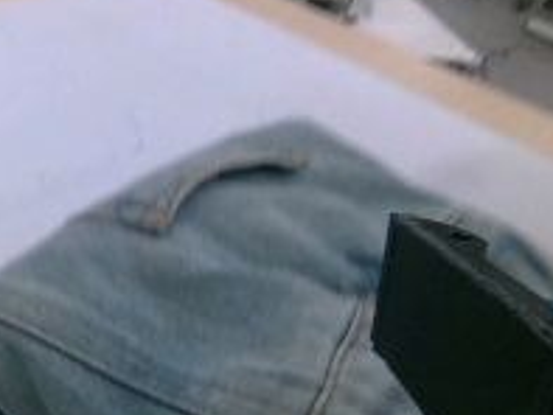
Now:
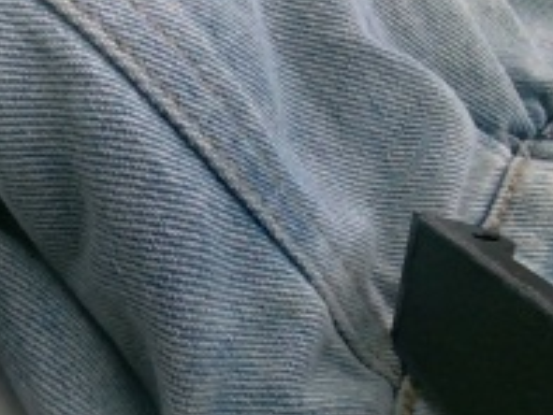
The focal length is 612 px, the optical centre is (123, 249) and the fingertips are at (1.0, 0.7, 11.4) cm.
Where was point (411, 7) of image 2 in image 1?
[251, 239]
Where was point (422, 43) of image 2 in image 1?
[267, 255]
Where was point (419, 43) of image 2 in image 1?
[265, 256]
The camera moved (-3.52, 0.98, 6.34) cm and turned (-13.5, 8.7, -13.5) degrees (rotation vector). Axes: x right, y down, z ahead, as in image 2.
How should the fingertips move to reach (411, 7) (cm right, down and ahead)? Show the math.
In image 1: (251, 239)
Lens distortion: small
With the camera's turn undone = (251, 239) rotated by (13.5, -8.7, 13.5) degrees = (175, 114)
Disparity in x = 175 - 411 = -236 px
Pixels from centre = 175 - 123 = 52 px
Depth = (focal length * move right - pixels from centre * move ahead) / disparity = (612 * (-3.52) - 52 * 6.34) / (-236) = (-2154.24 - 329.68) / (-236) = -2483.92 / (-236) = 10.5 cm
Right of the camera = (x - centre x) * depth / focal length = (411 - 123) * 10.5 / 612 = 4.9 cm
Down from the camera = (y - centre y) * depth / focal length = (7 - 249) * 10.5 / 612 = -4.2 cm
From the fingertips = (right, down, depth) - fingertips = (4.9, -4.2, 10.5) - (1.0, 0.7, 11.4) = (3.9, -4.9, -0.9) cm
Would the fingertips close on that exact spot? no
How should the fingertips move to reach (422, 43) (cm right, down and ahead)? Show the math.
In image 1: (267, 255)
Lens distortion: small
With the camera's turn undone = (267, 255) rotated by (13.5, -8.7, 13.5) degrees = (186, 134)
Disparity in x = 186 - 422 = -236 px
Pixels from centre = 186 - 123 = 63 px
Depth = (focal length * move right - pixels from centre * move ahead) / disparity = (612 * (-3.52) - 63 * 6.34) / (-236) = (-2154.24 - 399.42) / (-236) = -2553.66 / (-236) = 10.8 cm
Right of the camera = (x - centre x) * depth / focal length = (422 - 123) * 10.8 / 612 = 5.3 cm
Down from the camera = (y - centre y) * depth / focal length = (43 - 249) * 10.8 / 612 = -3.6 cm
From the fingertips = (right, down, depth) - fingertips = (5.3, -3.6, 10.8) - (1.0, 0.7, 11.4) = (4.3, -4.3, -0.6) cm
Would the fingertips close on that exact spot? no
